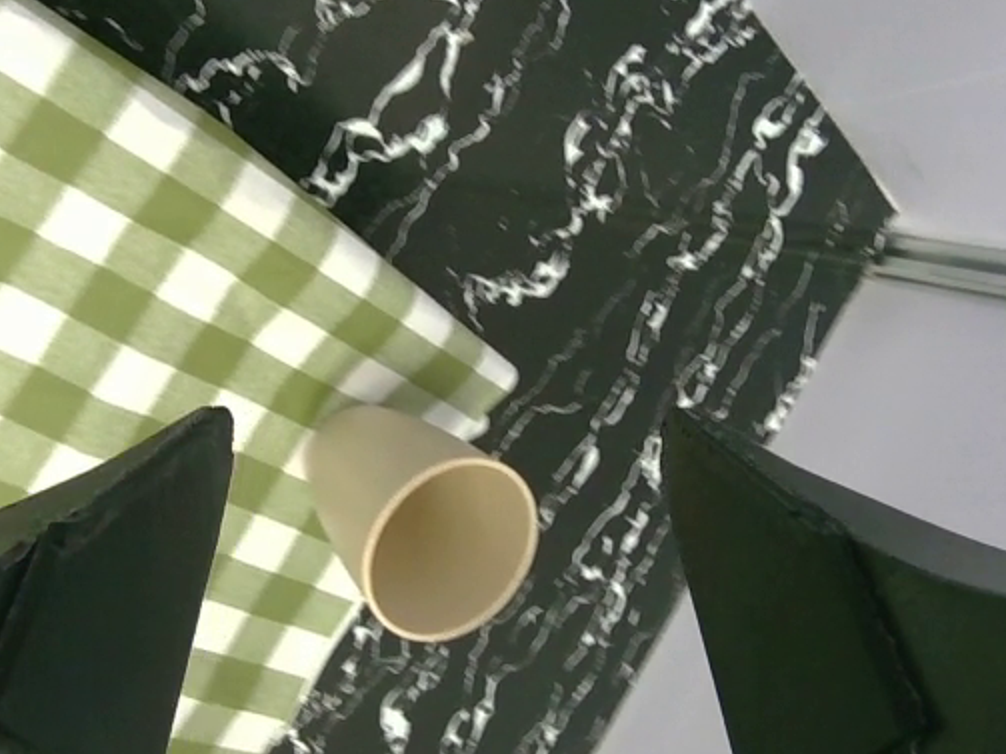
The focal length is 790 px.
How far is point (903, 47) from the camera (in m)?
0.425
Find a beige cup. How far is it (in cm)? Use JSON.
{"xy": [429, 519], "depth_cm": 36.7}
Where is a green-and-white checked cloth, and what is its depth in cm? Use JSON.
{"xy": [73, 263], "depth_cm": 30.9}
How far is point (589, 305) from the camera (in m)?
0.456
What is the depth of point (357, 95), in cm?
36.0
